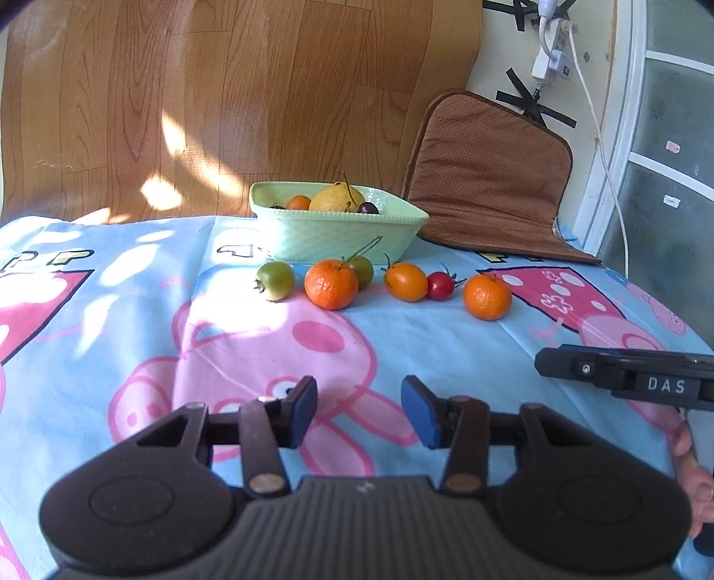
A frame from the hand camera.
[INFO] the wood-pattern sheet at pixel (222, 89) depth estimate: 13.5 in
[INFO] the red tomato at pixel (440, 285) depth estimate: 10.8 in
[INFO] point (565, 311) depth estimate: 12.2 in
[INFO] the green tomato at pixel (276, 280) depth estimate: 9.2 in
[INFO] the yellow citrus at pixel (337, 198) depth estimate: 13.8 in
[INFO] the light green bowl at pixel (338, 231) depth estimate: 11.4 in
